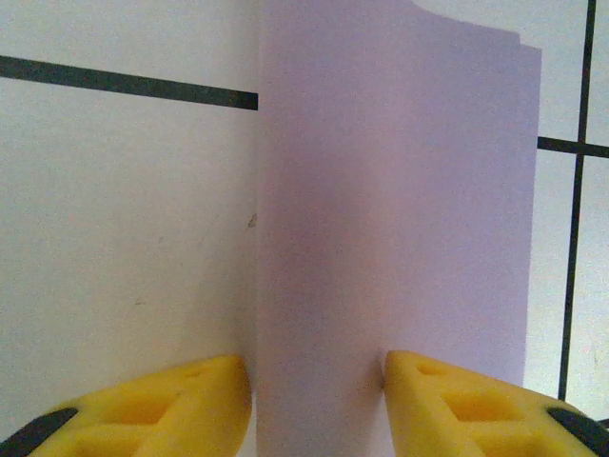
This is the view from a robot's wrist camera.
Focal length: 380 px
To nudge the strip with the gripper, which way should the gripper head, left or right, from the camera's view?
left
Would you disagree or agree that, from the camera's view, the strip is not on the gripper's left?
disagree
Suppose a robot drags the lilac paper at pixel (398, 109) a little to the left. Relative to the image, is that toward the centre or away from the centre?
toward the centre
